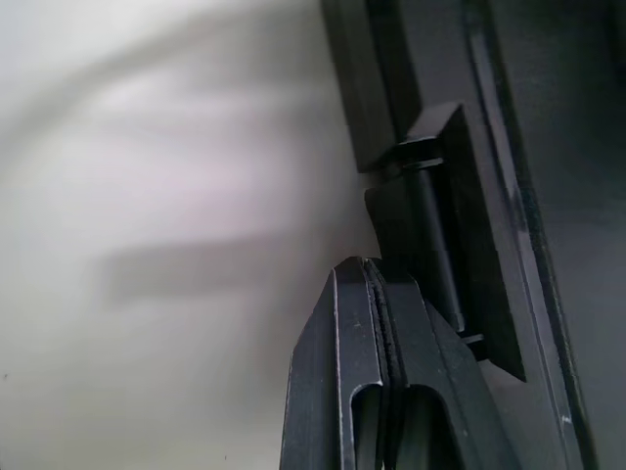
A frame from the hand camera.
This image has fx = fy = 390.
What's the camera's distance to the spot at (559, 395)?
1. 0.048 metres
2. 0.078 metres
2
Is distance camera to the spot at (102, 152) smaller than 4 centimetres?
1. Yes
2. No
2
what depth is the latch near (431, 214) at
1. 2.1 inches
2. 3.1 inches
2
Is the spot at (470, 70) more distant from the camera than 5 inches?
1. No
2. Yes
1
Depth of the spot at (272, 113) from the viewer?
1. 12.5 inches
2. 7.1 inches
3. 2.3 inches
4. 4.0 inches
4
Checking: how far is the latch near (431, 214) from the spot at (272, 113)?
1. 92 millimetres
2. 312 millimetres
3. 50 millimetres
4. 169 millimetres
3
